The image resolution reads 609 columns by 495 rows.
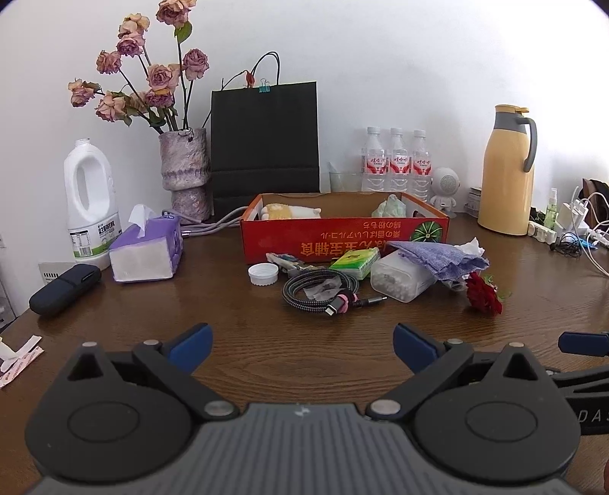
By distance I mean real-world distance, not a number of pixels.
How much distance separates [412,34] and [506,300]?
0.724 metres

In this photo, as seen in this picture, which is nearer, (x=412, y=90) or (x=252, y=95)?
(x=252, y=95)

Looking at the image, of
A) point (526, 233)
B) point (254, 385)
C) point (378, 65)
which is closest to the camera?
point (254, 385)

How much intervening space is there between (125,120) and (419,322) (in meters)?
0.703

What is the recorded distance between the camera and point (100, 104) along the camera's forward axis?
437 millimetres

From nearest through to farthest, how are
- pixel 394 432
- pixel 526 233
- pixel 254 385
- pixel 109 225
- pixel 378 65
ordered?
pixel 394 432, pixel 254 385, pixel 109 225, pixel 526 233, pixel 378 65

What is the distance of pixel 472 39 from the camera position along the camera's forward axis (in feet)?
1.812

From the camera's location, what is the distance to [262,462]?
42 mm

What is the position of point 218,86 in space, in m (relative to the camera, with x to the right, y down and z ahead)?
(-0.229, -0.454, 0.644)

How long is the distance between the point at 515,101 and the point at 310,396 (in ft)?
3.218

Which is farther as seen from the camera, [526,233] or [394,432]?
[526,233]

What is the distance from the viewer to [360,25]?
57.2 cm

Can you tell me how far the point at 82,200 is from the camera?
16.15 inches

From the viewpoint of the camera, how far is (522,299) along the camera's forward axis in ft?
0.986

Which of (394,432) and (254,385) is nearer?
(394,432)

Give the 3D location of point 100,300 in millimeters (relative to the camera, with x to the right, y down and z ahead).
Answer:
(-294, 65, 332)

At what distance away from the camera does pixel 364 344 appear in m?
0.258

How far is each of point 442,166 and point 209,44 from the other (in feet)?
2.430

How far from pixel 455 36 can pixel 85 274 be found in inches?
41.53

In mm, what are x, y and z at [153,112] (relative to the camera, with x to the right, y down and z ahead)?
(-372, -353, 569)

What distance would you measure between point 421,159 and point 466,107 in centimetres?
24.3

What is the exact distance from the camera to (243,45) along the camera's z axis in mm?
600

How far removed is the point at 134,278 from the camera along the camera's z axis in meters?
0.375
